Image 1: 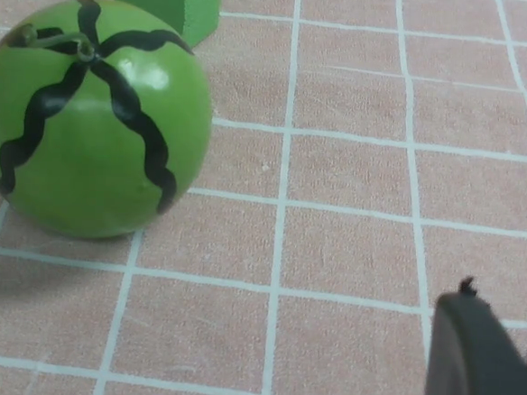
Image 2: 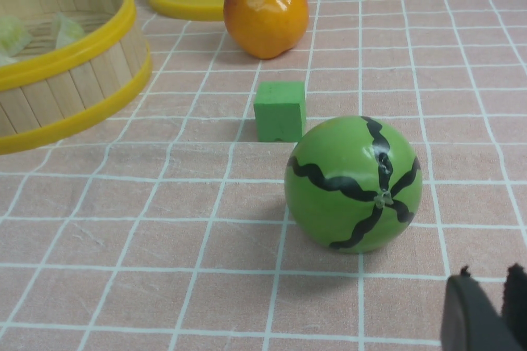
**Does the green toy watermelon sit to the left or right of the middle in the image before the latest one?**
Left

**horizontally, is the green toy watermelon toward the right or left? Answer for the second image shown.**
Right

